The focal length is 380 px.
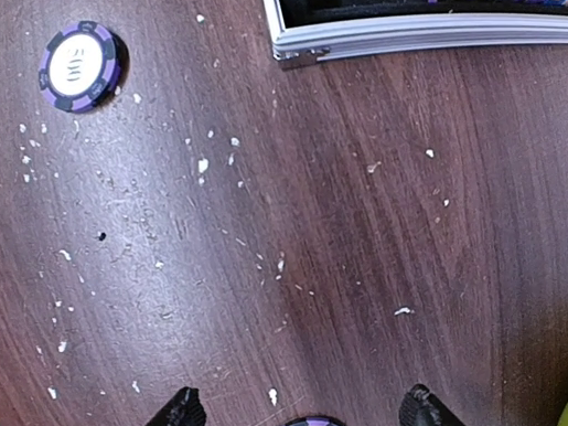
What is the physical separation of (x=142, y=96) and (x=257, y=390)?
135mm

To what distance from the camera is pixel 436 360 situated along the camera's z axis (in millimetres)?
152

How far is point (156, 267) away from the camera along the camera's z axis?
0.148 metres

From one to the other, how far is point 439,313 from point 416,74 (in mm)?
103

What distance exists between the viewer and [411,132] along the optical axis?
0.142m

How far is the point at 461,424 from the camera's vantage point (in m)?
0.067

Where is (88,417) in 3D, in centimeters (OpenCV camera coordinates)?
(-10.2, 10.6, 15.7)

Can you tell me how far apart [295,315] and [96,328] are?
91 mm

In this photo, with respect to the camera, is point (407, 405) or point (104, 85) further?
point (104, 85)

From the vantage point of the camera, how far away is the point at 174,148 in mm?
143

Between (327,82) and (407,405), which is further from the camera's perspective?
(327,82)

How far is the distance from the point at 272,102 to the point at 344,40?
3.9 cm

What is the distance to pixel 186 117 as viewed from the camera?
142mm

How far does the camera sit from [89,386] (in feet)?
0.508

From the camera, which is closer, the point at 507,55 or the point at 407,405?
the point at 407,405

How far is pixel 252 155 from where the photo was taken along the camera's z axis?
0.470 ft

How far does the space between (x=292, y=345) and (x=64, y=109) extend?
13.9 cm

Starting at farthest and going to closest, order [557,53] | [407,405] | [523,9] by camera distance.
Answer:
[557,53] → [523,9] → [407,405]

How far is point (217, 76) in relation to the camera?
0.140 meters

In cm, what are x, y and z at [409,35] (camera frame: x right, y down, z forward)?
(4.3, -6.2, 11.5)

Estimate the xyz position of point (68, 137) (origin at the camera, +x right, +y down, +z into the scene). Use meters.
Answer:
(-0.094, -0.032, 0.143)

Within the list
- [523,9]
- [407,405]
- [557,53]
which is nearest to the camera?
[407,405]

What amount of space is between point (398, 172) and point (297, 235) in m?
0.048
